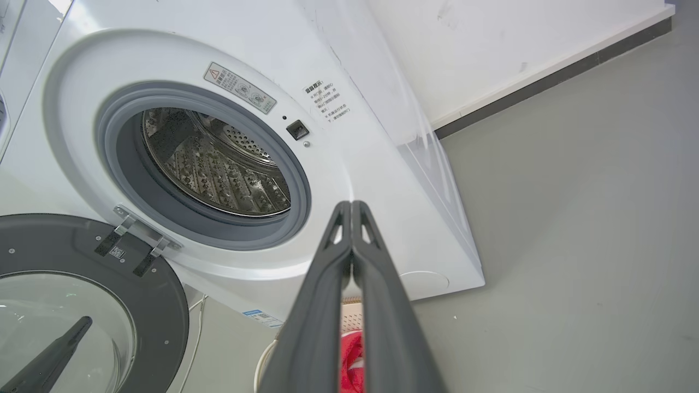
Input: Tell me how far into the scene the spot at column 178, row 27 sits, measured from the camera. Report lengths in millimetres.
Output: 258 mm, roughly.
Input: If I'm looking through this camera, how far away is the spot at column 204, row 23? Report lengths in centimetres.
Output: Looks like 25.3 cm.
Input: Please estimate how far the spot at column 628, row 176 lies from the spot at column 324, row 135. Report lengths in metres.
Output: Somewhere around 0.620 m.
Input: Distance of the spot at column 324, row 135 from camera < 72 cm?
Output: yes
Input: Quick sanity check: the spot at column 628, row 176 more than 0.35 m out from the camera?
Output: yes
